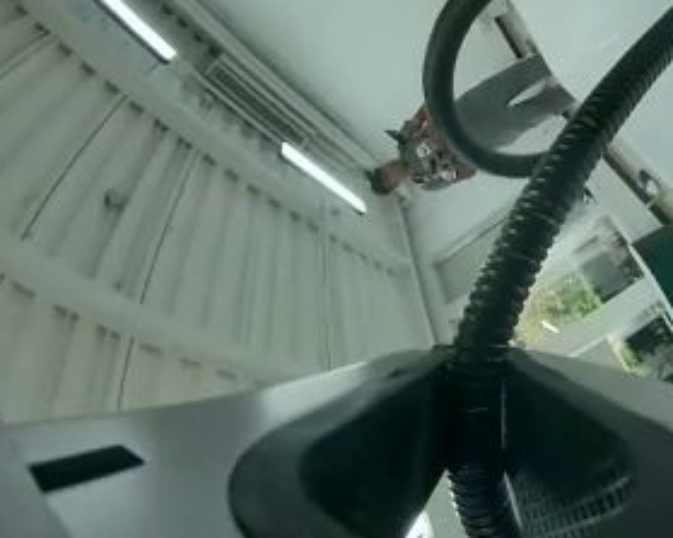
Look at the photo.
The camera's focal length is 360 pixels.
How much distance separates the camera from the spot at [365, 3]?
(1) 0.73 m
(2) 7.06 m
(3) 3.32 m
(4) 1.56 m
Answer:
3
camera to the spot at [445, 201] distance pls
(1) 23.69 m
(2) 13.69 m
(3) 7.91 m
(4) 4.57 m
Answer:
4
Is the spot at [319, 334] less than 1.6 m from the camera?
(1) No
(2) Yes
Answer:
1
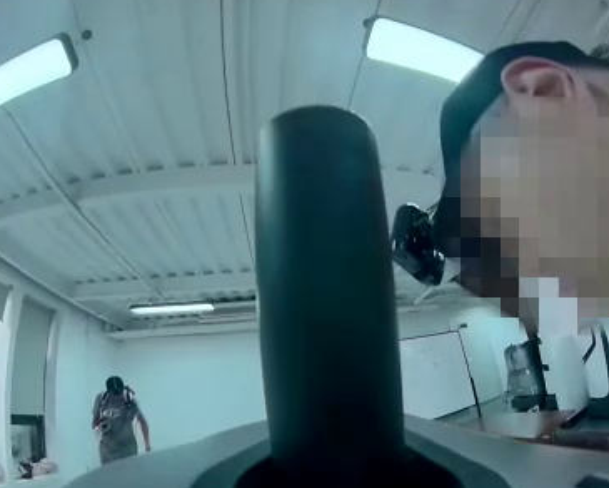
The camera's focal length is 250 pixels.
How much distance separates the camera from the spot at [232, 119]?
(1) 0.54 m
(2) 0.90 m
(3) 1.52 m
Answer:
3
camera to the spot at [140, 308] distance pls
(1) 3.03 m
(2) 6.39 m
Answer:
1
Is the spot at [171, 437] less than 1.5 m from the camera?
(1) Yes
(2) No
Answer:
2
